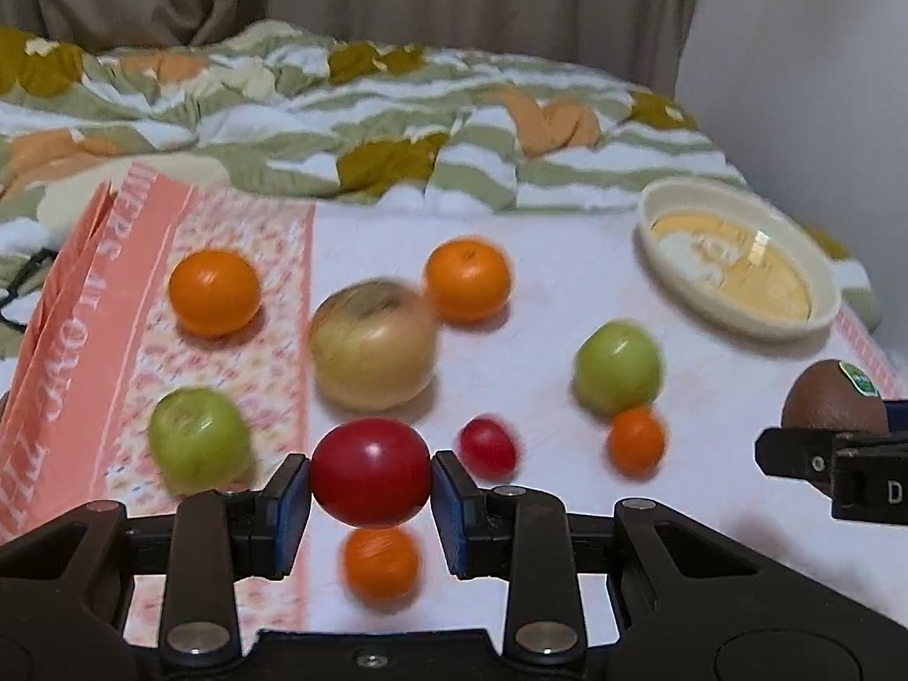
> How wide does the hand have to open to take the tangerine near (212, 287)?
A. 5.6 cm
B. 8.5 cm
A
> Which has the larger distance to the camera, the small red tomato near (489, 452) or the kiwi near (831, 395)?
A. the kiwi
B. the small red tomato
B
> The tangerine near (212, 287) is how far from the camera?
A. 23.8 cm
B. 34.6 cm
B
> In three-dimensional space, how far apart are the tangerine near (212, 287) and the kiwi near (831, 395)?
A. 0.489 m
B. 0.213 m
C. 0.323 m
C
